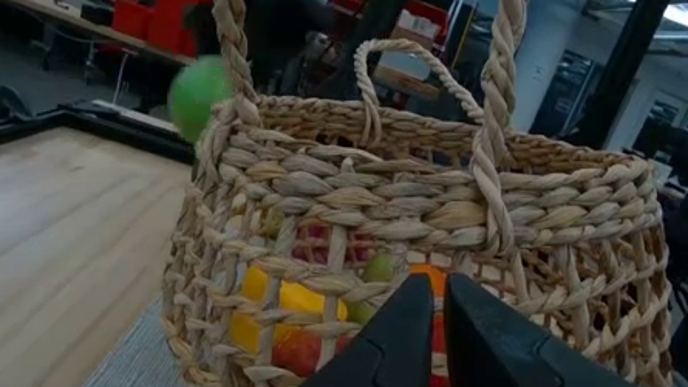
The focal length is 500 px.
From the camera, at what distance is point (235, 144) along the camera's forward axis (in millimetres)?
179

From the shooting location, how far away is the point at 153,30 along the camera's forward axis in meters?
2.013

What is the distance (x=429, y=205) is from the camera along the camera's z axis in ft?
0.509

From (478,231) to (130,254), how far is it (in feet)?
1.335

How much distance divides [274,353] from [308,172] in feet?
0.212

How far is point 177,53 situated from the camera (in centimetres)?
203.5

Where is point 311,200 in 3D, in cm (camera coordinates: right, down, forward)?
(-1.0, 0.2, 16.3)

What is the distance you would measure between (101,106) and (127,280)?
481mm

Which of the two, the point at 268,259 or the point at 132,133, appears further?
the point at 132,133

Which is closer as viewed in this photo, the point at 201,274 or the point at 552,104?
the point at 201,274

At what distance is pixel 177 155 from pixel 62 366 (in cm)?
45.9

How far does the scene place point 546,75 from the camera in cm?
470.9

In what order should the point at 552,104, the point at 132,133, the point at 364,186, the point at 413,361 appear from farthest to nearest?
the point at 552,104 > the point at 132,133 > the point at 364,186 > the point at 413,361

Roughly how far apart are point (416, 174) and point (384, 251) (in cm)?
2.7

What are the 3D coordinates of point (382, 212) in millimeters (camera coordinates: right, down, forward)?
(12, 6, 157)

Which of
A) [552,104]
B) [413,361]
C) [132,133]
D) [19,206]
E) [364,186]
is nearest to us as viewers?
[413,361]

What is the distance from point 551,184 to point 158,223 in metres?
0.473

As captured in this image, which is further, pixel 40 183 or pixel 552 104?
pixel 552 104

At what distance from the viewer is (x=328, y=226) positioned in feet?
0.542

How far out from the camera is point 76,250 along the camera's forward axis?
1.503 ft

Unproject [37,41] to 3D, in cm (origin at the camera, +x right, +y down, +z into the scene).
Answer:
(-210.7, -105.0, 374.2)

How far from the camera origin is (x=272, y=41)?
467 millimetres

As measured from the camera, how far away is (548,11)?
183.58 inches
